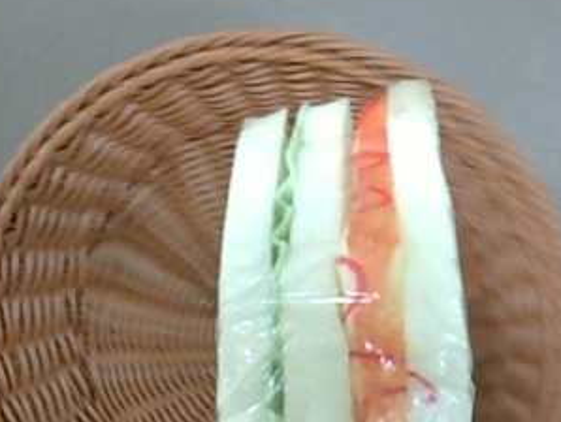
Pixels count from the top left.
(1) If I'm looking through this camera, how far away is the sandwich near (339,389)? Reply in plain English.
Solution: Close to 11.9 cm.
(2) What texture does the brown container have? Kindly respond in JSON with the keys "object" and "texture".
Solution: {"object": "basket", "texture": "woven wicker"}
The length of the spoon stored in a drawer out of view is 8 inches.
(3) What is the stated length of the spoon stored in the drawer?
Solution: 8 inches
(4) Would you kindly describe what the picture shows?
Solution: The picture shows a white-bread sandwich with green and orange-red fillings in clear wrapping, lying in a round woven brown basket against a grey surface.
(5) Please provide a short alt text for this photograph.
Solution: A wrapped sandwich rests in a round brown wicker basket.
